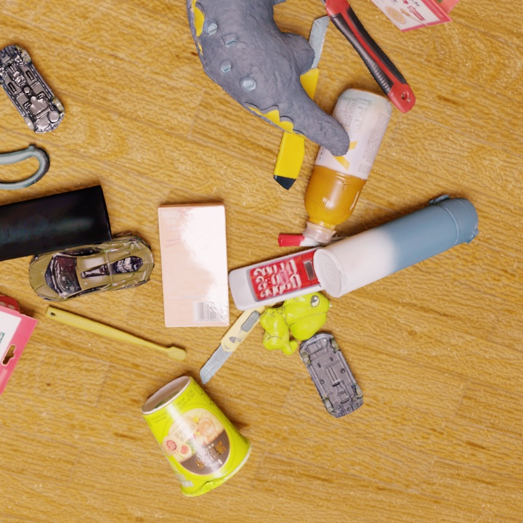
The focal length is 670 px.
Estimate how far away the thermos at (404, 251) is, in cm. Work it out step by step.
Opposite edges: (318, 277), (477, 212)
Actual size across the line of sight: about 21.8 cm
Apparent size = sqrt((477 - 318)^2 + (277 - 212)^2) = 172 px
Distance = focal length * actual size / apparent size = 670 * 21.8 / 172 = 84.9 cm
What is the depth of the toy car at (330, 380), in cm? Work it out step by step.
Opposite edges: (311, 336), (350, 413)
Actual size across the line of sight: about 11.7 cm
Apparent size = sqrt((350 - 311)^2 + (413 - 336)^2) = 86 px
Distance = focal length * actual size / apparent size = 670 * 11.7 / 86 = 91.2 cm
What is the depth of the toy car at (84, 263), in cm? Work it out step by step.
Opposite edges: (29, 283), (153, 255)
Actual size across the line of sight: about 15.8 cm
Apparent size = sqrt((153 - 29)^2 + (283 - 255)^2) = 127 px
Distance = focal length * actual size / apparent size = 670 * 15.8 / 127 = 83.4 cm
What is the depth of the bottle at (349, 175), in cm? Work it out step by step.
Opposite edges: (370, 91), (315, 244)
Actual size across the line of sight: about 20.1 cm
Apparent size = sqrt((370 - 315)^2 + (244 - 91)^2) = 163 px
Distance = focal length * actual size / apparent size = 670 * 20.1 / 163 = 82.6 cm
